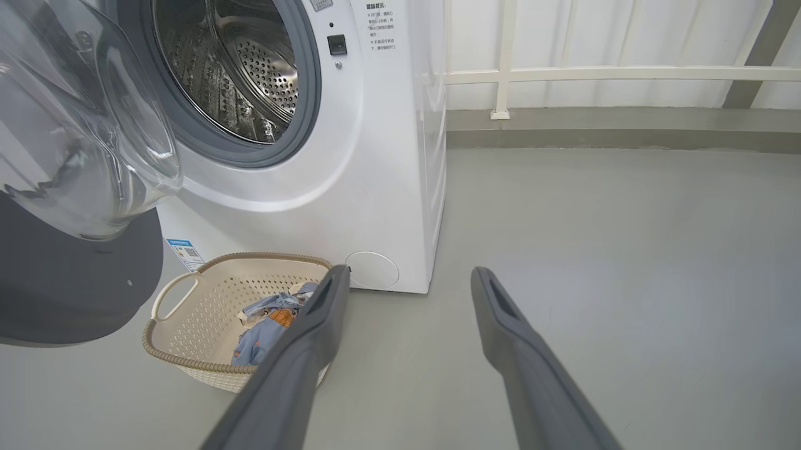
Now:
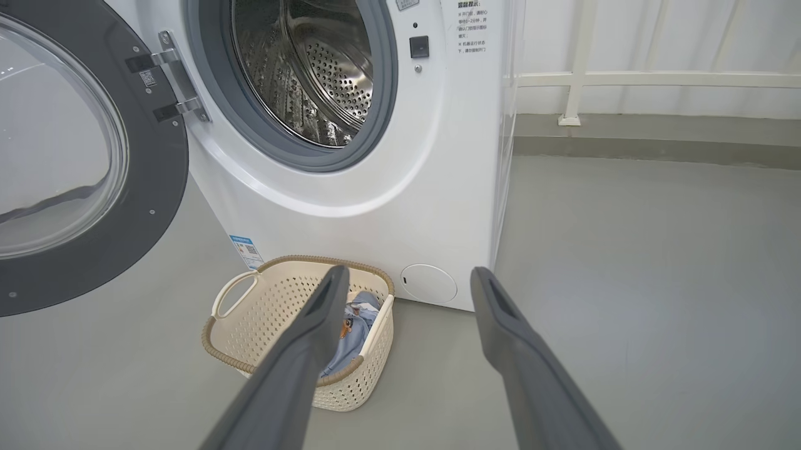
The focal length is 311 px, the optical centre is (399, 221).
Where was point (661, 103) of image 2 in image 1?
[579, 96]
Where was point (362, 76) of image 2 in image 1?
[295, 74]
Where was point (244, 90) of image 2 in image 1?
[171, 89]
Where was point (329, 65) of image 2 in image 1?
[262, 63]
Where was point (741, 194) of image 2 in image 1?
[648, 173]
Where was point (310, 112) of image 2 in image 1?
[245, 111]
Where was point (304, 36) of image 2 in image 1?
[234, 35]
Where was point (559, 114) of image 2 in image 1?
[491, 109]
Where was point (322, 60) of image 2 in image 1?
[254, 59]
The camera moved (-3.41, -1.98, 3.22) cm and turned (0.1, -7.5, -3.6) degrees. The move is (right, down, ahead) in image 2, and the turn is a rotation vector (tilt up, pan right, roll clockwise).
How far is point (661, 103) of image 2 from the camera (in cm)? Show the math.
In image 1: (579, 96)
Lens distortion: too large to triangulate
Depth by eye ≈ 98.0 cm
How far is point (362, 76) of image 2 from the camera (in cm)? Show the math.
In image 1: (295, 74)
Lens distortion: small
Without the rotation = (295, 74) rotated by (-0.1, 7.5, 3.6) degrees = (348, 75)
Disparity in x = 348 - 362 = -14 px
Pixels from centre = 348 - 399 = -51 px
Depth = (focal length * move right - pixels from centre * move ahead) / disparity = (311 * (-3.41) - (-51) * 3.22) / (-14) = (-1060.51 - (-164.22)) / (-14) = -896.29 / (-14) = 64.0 cm
